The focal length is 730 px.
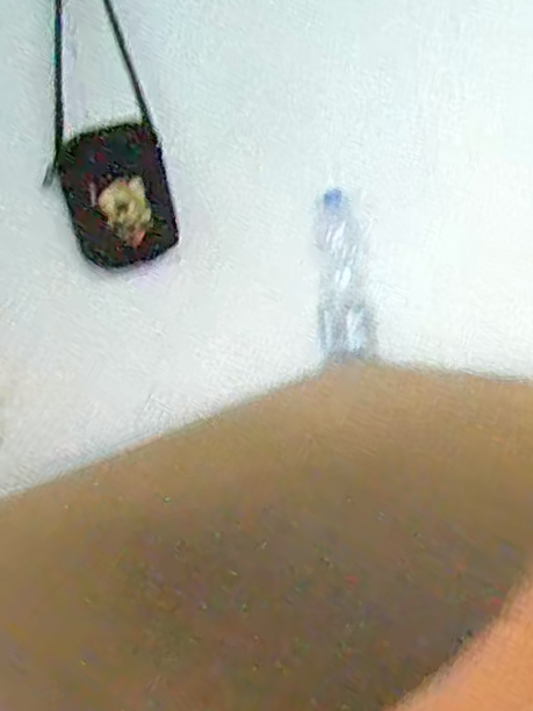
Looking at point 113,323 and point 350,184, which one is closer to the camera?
point 113,323

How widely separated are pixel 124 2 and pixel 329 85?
374 millimetres

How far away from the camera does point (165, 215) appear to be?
3.808ft

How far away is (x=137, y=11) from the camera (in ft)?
3.410

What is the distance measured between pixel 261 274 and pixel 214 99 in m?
0.323

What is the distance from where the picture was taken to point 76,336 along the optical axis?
3.657 feet

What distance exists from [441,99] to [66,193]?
2.135 feet

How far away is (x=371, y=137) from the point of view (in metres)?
1.274

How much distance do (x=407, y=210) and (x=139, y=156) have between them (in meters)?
0.499

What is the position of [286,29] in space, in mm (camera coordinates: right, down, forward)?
(32, -533, 1163)

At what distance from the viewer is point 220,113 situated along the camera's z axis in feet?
3.785

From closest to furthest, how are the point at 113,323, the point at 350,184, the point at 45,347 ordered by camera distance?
the point at 45,347, the point at 113,323, the point at 350,184

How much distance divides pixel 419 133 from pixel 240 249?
14.76 inches

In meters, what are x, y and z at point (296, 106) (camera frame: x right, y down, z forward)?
(0.051, -0.424, 1.219)

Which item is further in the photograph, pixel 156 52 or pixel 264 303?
pixel 264 303

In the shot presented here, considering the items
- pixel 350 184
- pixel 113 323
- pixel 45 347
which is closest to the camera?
pixel 45 347

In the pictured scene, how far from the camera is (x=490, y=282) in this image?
1.279 metres

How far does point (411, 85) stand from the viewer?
1.232 metres

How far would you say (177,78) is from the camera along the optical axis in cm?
109.3

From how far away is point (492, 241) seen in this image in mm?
1268

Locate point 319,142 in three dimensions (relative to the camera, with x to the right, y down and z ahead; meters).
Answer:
(0.093, -0.373, 1.258)

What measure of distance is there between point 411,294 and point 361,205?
0.188 metres

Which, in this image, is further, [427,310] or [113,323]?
[427,310]
